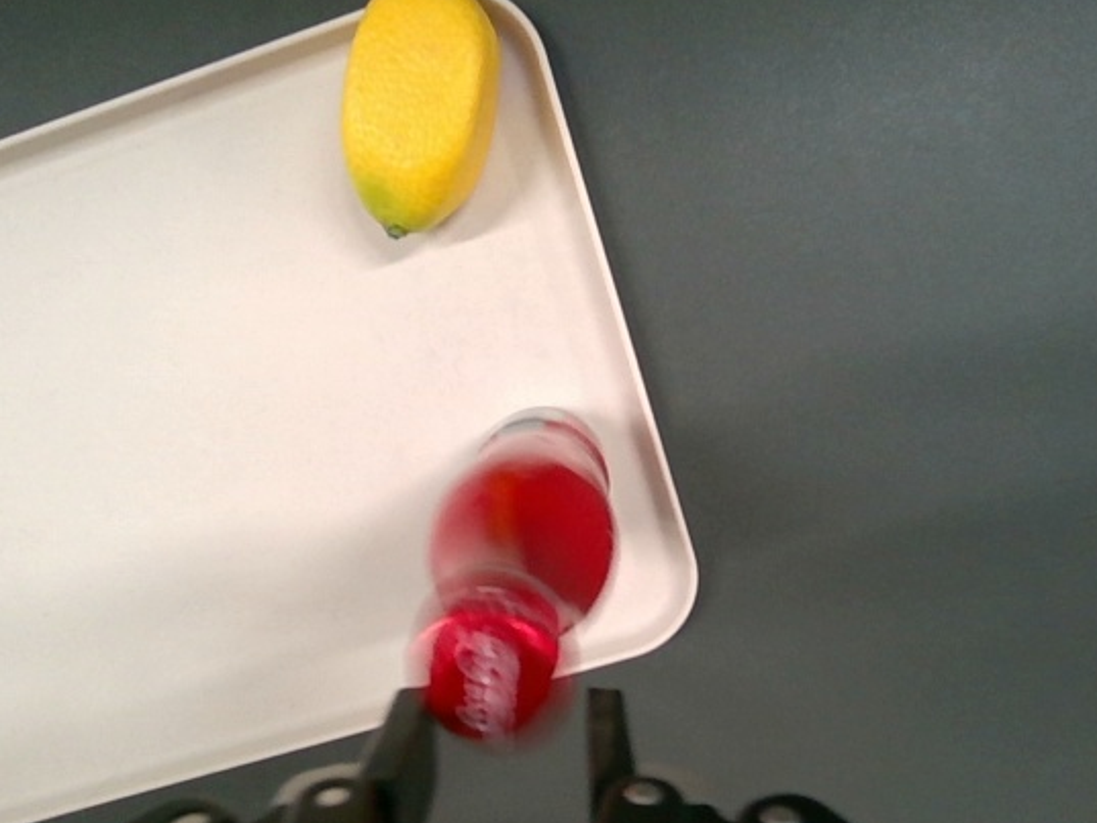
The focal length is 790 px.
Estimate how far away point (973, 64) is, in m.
0.284
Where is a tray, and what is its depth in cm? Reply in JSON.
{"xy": [152, 380], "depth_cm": 30.8}
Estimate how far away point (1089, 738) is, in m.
0.337
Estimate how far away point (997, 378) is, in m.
0.307
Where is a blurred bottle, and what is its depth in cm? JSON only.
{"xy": [519, 534], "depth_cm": 17.6}
